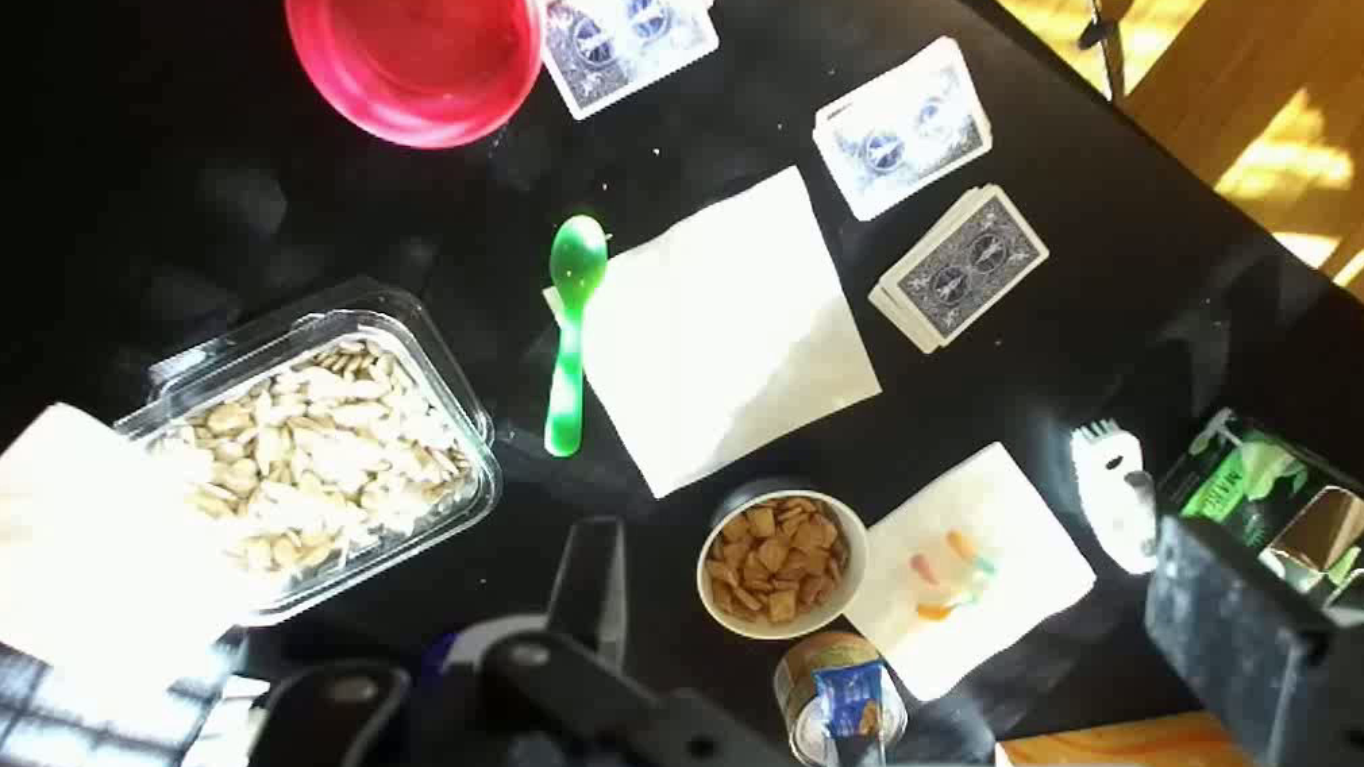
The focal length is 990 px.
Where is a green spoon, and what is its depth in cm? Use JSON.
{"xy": [578, 243], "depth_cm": 56.9}
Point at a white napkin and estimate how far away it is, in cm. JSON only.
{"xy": [723, 349], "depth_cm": 62.3}
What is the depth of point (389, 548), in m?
0.593
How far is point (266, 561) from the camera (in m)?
0.589
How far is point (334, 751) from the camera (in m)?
0.097
